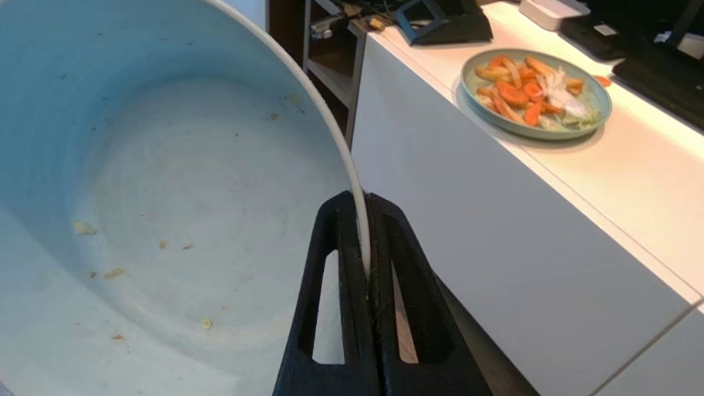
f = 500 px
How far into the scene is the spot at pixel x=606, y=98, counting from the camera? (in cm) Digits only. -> 69.5
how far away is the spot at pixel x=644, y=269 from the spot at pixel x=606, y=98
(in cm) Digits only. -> 26.8
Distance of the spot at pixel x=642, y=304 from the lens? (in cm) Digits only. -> 54.2
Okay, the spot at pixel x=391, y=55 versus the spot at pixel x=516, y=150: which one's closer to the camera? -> spot at pixel x=516, y=150
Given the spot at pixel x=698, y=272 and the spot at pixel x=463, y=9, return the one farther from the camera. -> spot at pixel x=463, y=9
